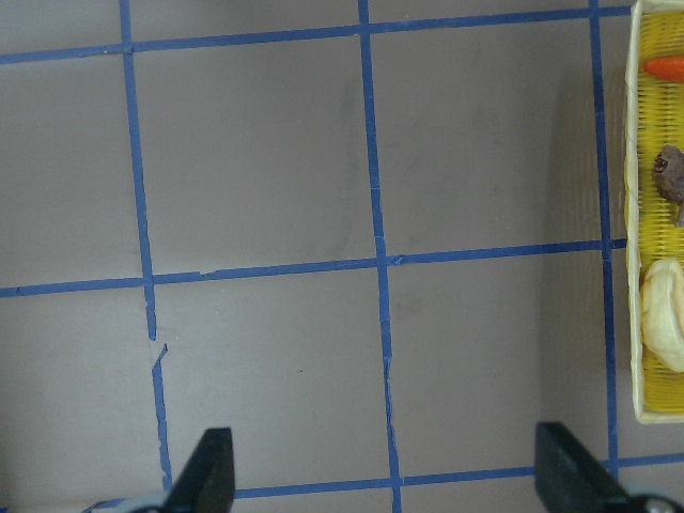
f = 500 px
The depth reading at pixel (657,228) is 0.512 meters.
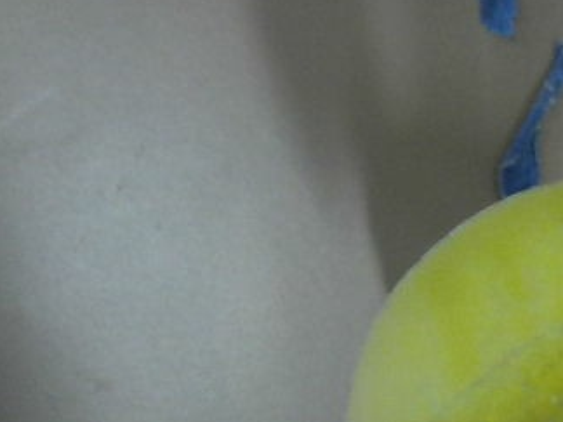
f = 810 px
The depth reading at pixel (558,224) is 0.144 meters.
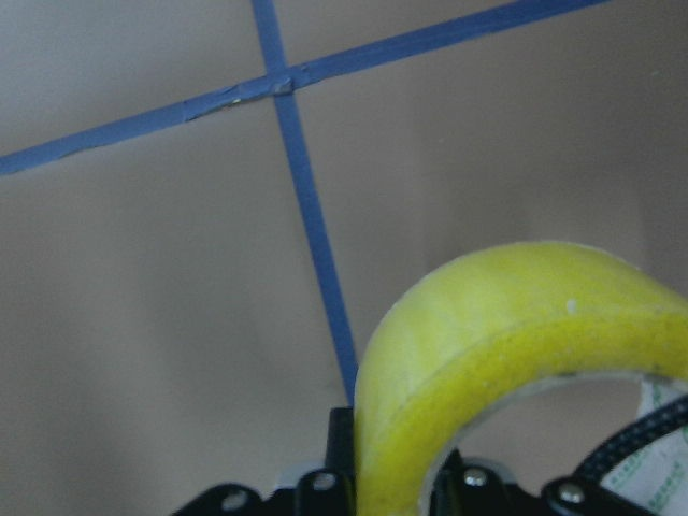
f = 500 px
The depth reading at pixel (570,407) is 0.230 meters.
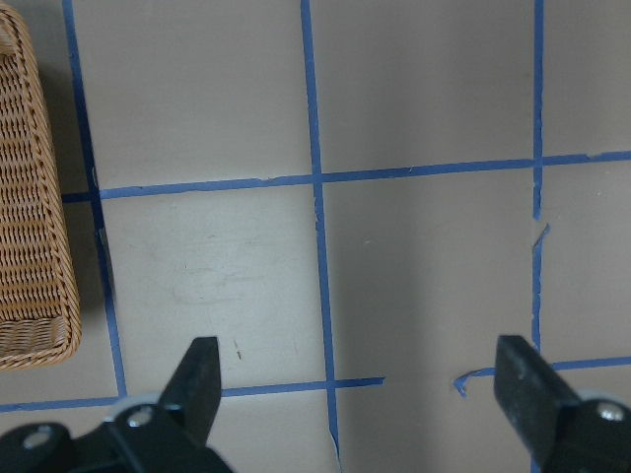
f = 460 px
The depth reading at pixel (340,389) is 0.535 meters.
